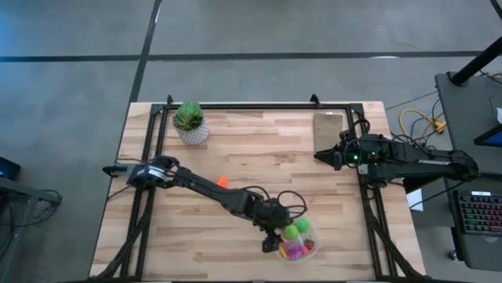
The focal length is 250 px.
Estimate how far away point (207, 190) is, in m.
0.697
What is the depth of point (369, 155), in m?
0.739
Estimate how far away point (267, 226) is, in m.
0.791
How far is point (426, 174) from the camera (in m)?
0.841
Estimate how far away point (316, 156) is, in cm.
85.8
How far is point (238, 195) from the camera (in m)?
0.721
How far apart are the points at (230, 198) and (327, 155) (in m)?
0.352
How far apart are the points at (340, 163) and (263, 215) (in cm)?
28.0
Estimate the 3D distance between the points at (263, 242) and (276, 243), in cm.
4.6
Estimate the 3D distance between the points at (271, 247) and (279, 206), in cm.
13.9
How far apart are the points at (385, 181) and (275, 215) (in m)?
0.467
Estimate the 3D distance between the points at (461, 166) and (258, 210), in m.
0.623
